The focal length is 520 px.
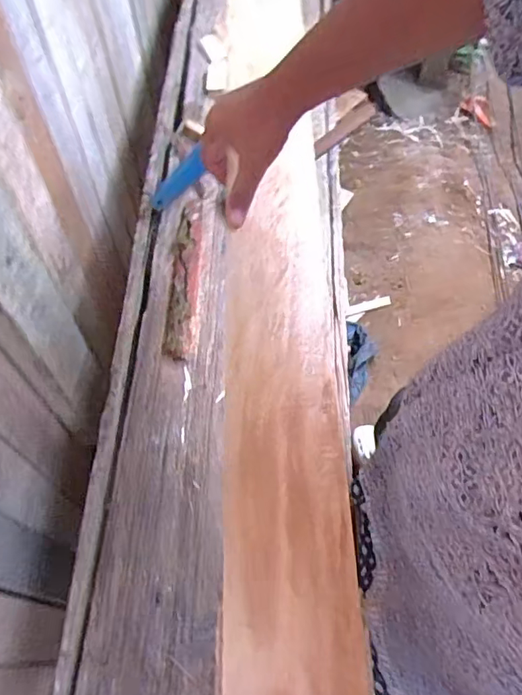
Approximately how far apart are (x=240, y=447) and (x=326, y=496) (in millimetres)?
79

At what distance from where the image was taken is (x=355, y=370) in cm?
138.8

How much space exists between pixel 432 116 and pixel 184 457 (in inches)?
75.77

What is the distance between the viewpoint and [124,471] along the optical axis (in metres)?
0.657

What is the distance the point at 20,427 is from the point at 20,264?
259mm

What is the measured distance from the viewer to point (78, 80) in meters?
0.964

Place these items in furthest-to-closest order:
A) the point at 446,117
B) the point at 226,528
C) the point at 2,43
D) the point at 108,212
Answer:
the point at 446,117 → the point at 108,212 → the point at 2,43 → the point at 226,528

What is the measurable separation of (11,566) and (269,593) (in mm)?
533

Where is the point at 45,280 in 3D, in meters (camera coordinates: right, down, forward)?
(-0.278, -0.085, 0.693)

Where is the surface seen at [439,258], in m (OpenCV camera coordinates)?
(0.550, -0.270, 1.595)

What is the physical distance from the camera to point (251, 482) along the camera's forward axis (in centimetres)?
39.1

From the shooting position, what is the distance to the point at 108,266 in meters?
1.062

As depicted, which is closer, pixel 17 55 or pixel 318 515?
pixel 318 515

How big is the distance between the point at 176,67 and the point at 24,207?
21.90 inches

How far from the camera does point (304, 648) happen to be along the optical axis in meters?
0.334

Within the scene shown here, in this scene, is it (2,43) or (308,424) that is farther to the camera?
(2,43)

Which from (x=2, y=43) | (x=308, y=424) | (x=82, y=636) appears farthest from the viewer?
(x=2, y=43)

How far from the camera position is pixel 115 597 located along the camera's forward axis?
1.876 ft

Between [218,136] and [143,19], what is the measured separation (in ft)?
3.223

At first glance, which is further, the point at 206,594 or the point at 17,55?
the point at 17,55

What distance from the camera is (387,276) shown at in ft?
5.162

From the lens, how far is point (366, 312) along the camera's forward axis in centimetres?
151.3

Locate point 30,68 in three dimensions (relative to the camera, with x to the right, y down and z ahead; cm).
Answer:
(-32.6, -39.3, 78.9)
